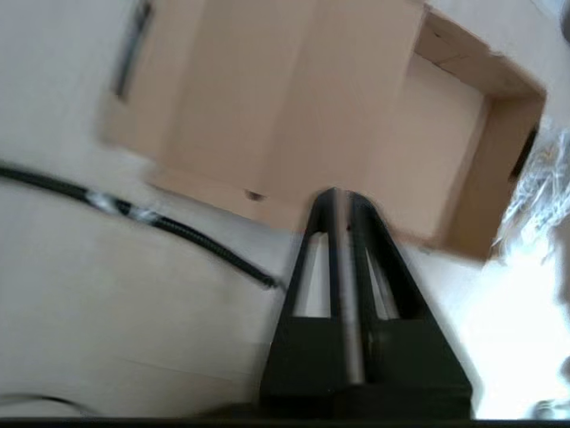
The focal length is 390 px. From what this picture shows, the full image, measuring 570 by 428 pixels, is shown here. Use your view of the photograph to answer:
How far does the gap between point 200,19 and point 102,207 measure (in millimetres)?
320

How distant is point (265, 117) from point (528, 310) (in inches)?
33.11

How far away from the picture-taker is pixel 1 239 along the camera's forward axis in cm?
57.5

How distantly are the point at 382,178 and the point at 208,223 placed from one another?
33.8cm

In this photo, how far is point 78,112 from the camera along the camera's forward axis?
57.9cm

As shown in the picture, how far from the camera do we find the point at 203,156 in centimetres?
63.0

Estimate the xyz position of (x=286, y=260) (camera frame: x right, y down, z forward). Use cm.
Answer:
(0.4, 8.5, 70.8)

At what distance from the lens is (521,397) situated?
1002 millimetres

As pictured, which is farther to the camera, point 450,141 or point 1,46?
point 450,141

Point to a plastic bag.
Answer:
[552, 189]

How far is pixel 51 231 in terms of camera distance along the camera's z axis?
23.30 inches

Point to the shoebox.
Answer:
[433,149]

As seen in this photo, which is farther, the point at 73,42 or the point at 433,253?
the point at 433,253

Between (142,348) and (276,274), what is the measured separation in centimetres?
25.6

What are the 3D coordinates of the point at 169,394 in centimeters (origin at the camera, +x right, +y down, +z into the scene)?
(-20.3, 31.8, 68.3)

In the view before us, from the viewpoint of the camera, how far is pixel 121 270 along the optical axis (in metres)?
0.628

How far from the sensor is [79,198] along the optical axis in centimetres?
58.2

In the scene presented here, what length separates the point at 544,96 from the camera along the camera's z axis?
0.661m
